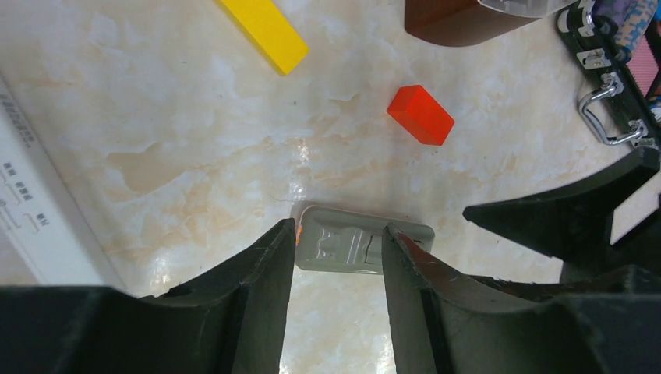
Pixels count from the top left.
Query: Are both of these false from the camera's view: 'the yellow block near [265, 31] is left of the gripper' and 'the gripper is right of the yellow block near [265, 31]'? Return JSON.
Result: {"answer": "no"}
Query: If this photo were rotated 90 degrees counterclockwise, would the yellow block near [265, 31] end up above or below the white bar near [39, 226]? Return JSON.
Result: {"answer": "above"}
